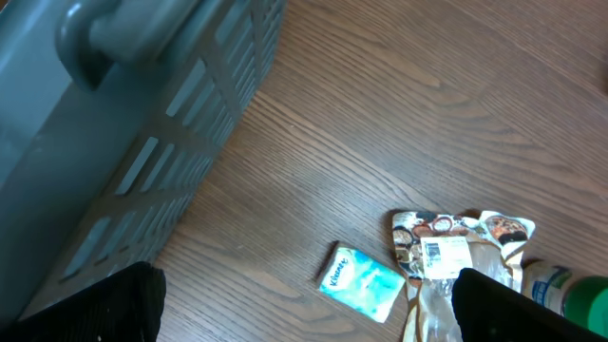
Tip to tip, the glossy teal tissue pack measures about 77 mm.
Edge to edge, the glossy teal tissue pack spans 51 mm.
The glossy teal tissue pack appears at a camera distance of 305 mm.
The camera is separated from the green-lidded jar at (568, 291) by 285 mm.
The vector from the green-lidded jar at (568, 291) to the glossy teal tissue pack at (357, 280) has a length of 195 mm.
